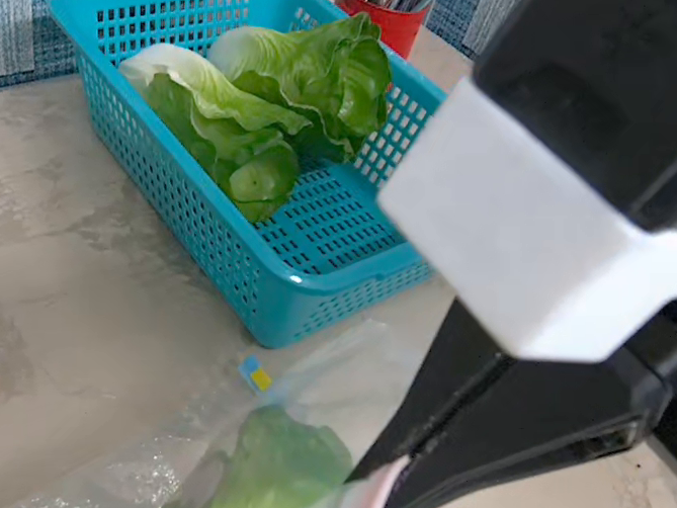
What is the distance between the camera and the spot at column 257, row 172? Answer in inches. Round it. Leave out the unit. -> 20
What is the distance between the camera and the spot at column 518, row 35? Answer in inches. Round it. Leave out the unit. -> 3
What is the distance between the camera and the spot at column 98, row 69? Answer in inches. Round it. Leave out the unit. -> 19
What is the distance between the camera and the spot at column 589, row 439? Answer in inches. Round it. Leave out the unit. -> 7
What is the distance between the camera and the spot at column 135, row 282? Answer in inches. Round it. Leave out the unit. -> 19
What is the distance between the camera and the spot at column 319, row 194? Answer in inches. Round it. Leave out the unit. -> 24
